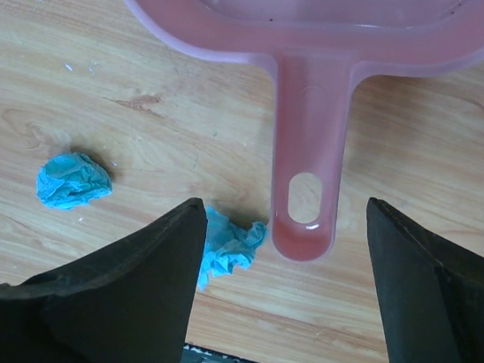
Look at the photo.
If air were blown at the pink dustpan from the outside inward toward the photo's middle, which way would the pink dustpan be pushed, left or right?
left

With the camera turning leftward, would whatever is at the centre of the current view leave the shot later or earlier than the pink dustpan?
later

